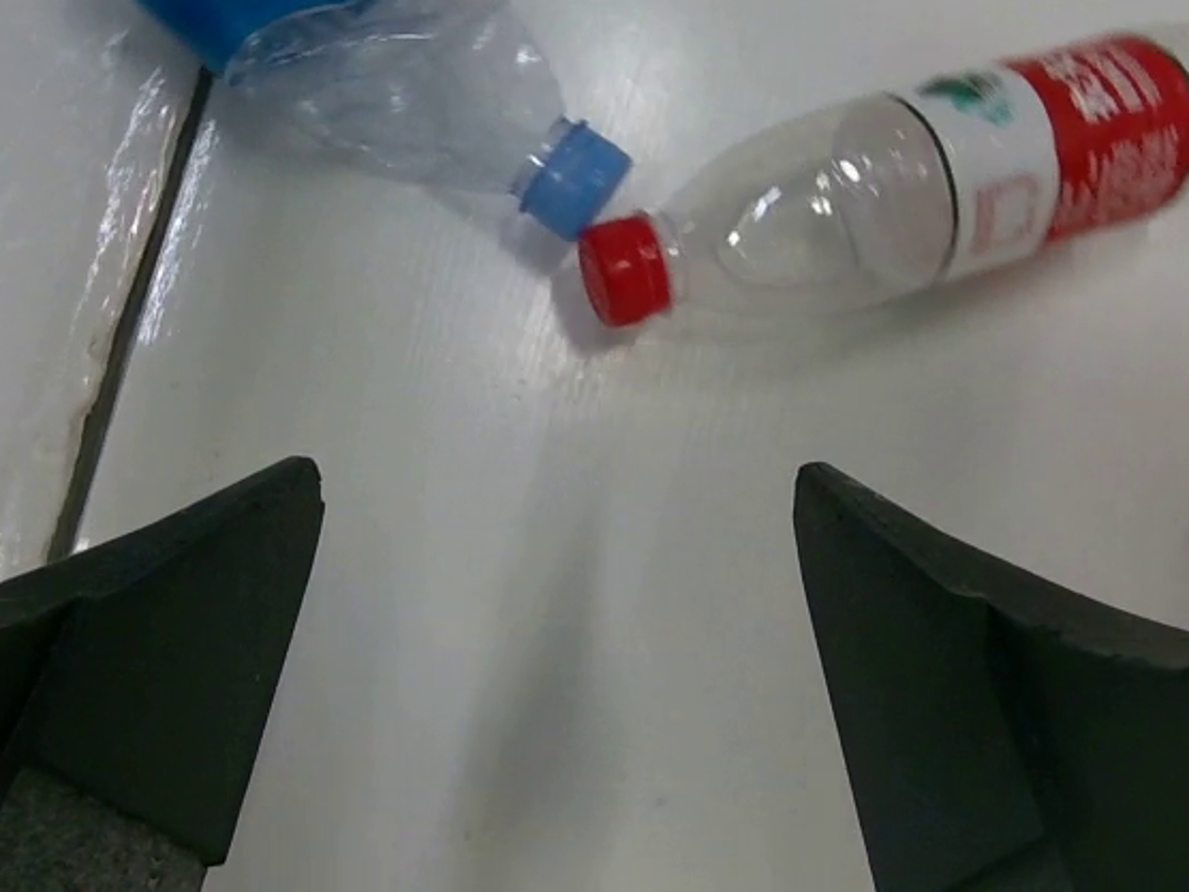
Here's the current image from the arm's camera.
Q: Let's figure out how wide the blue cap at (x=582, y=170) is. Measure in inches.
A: about 0.8 inches
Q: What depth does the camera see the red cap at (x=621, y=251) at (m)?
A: about 0.238 metres
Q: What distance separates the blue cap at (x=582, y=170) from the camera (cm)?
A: about 24.2 centimetres
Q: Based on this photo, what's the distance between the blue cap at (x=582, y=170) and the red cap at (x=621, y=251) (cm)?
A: about 2.7 centimetres
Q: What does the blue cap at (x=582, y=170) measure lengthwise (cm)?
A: about 3.0 centimetres
